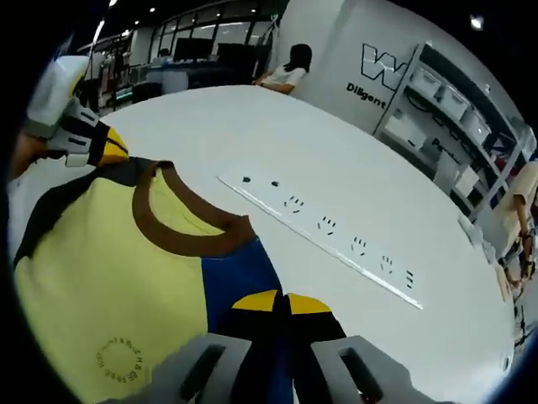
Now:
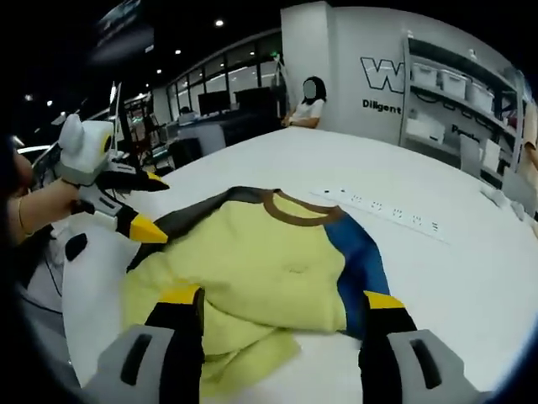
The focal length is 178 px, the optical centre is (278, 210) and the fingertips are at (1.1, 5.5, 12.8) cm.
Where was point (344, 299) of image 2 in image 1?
out of view
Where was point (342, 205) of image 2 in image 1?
[259, 215]
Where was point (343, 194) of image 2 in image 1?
[273, 189]
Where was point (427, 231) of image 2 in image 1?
[395, 286]
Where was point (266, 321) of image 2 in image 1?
out of view
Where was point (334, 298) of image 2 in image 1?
out of view
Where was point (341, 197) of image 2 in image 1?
[268, 195]
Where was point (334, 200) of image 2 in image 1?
[250, 200]
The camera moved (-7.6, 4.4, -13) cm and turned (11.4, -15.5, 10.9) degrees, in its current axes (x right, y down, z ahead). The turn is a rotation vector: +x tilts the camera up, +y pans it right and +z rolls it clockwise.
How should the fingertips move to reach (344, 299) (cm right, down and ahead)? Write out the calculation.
Same point in image 1: out of view, so can't triangulate
Estimated depth ≈ 14.9 cm
Right of the camera ≈ 6.3 cm
Down from the camera ≈ 8.6 cm
Offset = (right, down, depth) - fingertips = (6.3, 8.6, 14.9) - (1.1, 5.5, 12.8) = (5.2, 3.1, 2.1) cm
Between the fingers? no
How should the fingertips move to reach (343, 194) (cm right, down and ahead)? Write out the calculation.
Same point in image 1: (273, 189)
Lens distortion: small
Corrected for the turn = (273, 189) rotated by (-11.4, 15.5, -10.9) degrees = (321, 221)
Disparity in y = 221 - 194 = 27 px
Pixels from centre = 221 - 210 = 11 px
Depth = (focal length * move down - pixels from centre * move ahead) / disparity = (178 * 4.4 - 11 * (-13)) / 27 = (783.2 - (-143)) / 27 = 926.2 / 27 = 34.3 cm
Right of the camera ≈ 13.1 cm
Down from the camera ≈ -3.4 cm
Offset = (right, down, depth) - fingertips = (13.1, -3.4, 34.3) - (1.1, 5.5, 12.8) = (12.0, -8.9, 21.5) cm
Between the fingers? no
